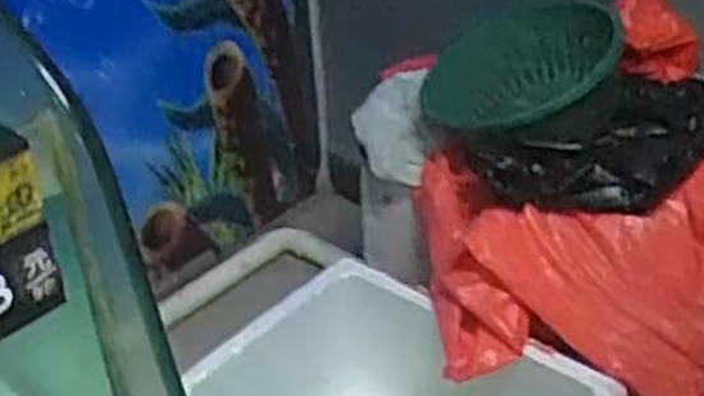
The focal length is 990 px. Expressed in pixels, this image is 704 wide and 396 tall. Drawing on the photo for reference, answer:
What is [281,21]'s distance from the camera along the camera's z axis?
8.790 feet

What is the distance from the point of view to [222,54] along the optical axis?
2384 mm

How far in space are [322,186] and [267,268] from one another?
0.471 metres

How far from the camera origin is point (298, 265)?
2421mm

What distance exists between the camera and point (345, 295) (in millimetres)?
1608

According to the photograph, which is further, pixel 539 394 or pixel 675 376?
pixel 539 394

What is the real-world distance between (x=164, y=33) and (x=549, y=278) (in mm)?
1080

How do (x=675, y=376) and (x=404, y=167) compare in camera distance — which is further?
(x=404, y=167)

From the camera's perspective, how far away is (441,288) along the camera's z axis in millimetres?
1502

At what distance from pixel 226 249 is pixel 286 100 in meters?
0.456

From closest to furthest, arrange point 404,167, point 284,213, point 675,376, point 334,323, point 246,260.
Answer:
1. point 675,376
2. point 334,323
3. point 404,167
4. point 246,260
5. point 284,213

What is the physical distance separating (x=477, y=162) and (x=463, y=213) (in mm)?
92

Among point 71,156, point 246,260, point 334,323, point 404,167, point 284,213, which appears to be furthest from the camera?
point 284,213

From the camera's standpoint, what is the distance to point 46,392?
0.702 metres

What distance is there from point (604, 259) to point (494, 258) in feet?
0.506

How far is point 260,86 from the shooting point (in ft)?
8.386

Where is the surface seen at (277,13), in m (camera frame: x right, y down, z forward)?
(-0.199, -0.493, 2.640)

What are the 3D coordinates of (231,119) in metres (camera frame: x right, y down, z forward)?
(-0.300, -0.195, 2.452)

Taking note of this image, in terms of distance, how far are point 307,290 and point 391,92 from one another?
576 millimetres

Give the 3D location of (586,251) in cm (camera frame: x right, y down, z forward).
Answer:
(33.5, 7.8, 146.8)

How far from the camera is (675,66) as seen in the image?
1791mm

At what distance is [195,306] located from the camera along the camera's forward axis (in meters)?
2.233
